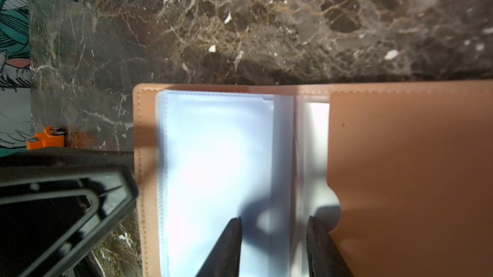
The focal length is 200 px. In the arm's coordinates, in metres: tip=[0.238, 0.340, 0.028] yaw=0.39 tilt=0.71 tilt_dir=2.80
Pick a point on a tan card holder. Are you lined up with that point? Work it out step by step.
Tan card holder: pixel (430, 145)
Spot straight below the gripper: (270, 228)
Gap right in the picture ≈ 0.061 m
Gap up in the picture ≈ 0.041 m
Picture right, in the arm's axes = (cos(yaw), sin(yaw)) = (cos(0.39), sin(0.39)) = (0.925, 0.380)
Picture up, in the arm's axes = (-sin(yaw), cos(yaw)) = (-0.380, 0.925)
Move = gap right × picture right + gap up × picture up = 0.061 × (0.925, 0.380) + 0.041 × (-0.380, 0.925) = (0.041, 0.061) m
Goal = tip + move = (0.238, 0.340) + (0.041, 0.061) = (0.279, 0.401) m
Distance to move = √(0.041² + 0.061²) = 0.073 m
Lined up (within 0.02 m)? 0.073 ≥ 0.02, so no
